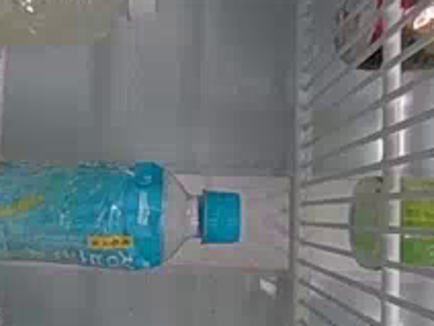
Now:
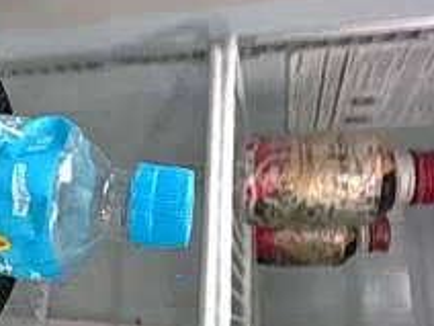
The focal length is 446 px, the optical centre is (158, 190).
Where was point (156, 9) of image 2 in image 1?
out of view
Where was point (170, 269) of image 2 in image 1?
[181, 96]
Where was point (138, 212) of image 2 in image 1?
moved
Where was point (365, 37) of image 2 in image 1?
out of view
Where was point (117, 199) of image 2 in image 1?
moved
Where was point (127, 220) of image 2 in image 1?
moved
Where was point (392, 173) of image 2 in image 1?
out of view
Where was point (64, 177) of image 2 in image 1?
moved
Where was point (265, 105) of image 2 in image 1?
out of view
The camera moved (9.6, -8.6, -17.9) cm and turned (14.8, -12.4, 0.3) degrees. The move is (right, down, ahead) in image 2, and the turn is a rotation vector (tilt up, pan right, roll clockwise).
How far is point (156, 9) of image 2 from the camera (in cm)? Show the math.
In image 1: out of view, so can't triangulate
Depth ≈ 28.5 cm
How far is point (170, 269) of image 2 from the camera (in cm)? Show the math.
In image 1: (181, 96)
Lens distortion: small
Without the rotation = (181, 96) rotated by (-14.8, 12.4, -0.3) degrees = (279, 211)
Shift in x = 279 - 170 = 109 px
Pixels from centre = 279 - 158 = 121 px
Depth = (focal length * move right - pixels from centre * move ahead) / shift = (446 * 9.6 - 121 * (-17.9)) / 109 = (4281.6 - (-2165.9)) / 109 = 6447.5 / 109 = 59.2 cm
